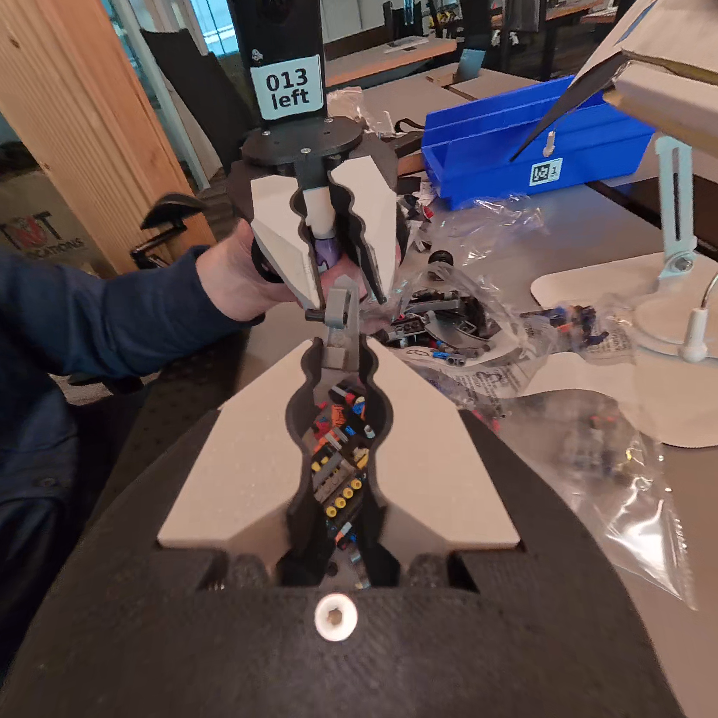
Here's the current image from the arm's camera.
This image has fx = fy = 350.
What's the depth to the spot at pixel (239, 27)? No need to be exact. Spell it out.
eighteen centimetres

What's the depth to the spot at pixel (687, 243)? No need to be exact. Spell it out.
thirty-four centimetres

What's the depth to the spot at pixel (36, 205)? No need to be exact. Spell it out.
two hundred twenty-one centimetres

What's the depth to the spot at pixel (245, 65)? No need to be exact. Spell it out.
twenty centimetres

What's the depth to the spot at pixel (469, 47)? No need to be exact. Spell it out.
three hundred ninety-six centimetres

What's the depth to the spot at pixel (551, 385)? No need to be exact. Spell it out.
twenty-five centimetres

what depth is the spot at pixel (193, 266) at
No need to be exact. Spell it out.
thirty-four centimetres

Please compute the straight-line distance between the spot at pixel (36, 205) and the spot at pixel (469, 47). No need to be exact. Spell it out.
four hundred thirty-five centimetres

